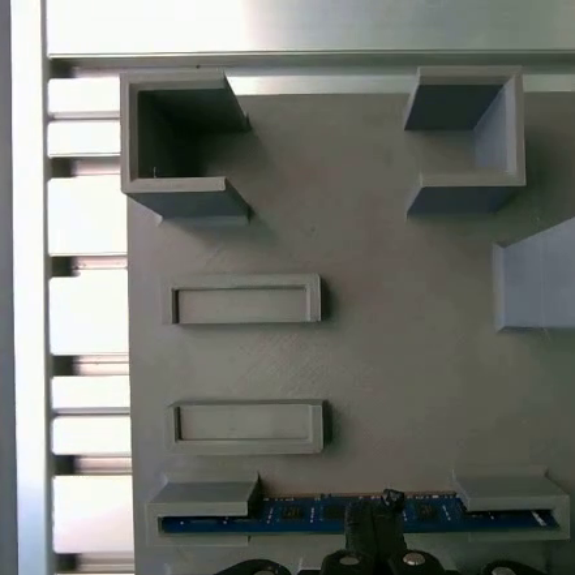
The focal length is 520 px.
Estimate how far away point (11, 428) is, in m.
0.204
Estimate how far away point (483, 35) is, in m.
0.201
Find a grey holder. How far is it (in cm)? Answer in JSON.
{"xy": [464, 107], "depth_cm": 17.7}
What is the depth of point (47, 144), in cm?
20.4
